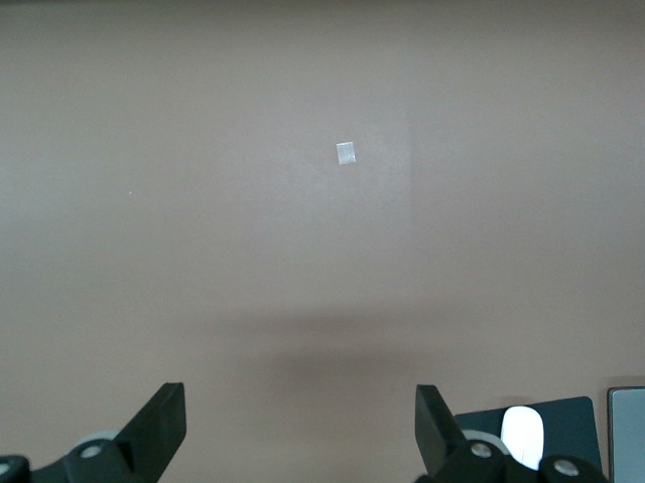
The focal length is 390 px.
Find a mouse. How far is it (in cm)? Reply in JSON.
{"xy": [523, 436], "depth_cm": 56.4}
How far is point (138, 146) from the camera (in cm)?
57.8
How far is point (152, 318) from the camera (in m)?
0.59
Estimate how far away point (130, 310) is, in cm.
59.1
